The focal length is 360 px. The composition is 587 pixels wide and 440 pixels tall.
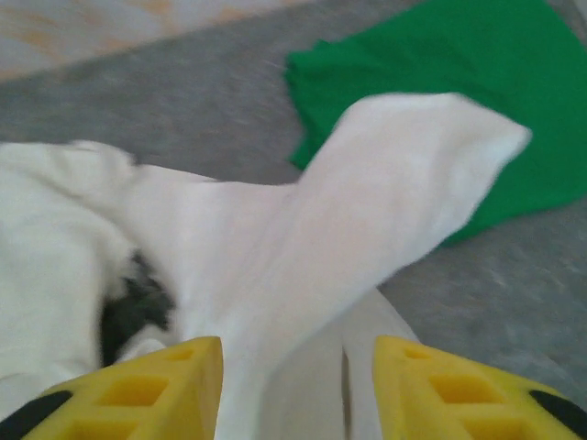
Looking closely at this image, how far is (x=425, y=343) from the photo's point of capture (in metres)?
0.275

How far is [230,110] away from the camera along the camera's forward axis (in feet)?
1.183

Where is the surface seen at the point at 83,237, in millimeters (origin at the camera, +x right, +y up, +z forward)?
(-176, -17, 292)

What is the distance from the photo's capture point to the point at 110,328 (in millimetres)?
273

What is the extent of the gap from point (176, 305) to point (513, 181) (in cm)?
27.9

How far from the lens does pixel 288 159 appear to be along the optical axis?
1.102 ft

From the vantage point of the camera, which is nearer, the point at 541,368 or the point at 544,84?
the point at 541,368

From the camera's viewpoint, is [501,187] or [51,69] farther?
[51,69]

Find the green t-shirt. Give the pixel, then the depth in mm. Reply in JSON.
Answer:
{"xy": [440, 63], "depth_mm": 311}

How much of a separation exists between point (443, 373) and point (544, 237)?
0.277 meters

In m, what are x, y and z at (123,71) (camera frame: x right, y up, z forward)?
(-0.193, 0.162, 0.394)

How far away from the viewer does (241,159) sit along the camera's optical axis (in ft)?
1.123

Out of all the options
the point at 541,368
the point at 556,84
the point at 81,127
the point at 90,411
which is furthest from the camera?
the point at 81,127

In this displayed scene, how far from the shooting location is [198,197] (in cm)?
31.8

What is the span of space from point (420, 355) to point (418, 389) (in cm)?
1.6

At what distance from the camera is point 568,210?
29.2 cm

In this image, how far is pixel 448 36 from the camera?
0.316 metres

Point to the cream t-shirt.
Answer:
(275, 248)

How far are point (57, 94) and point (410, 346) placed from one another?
460 mm
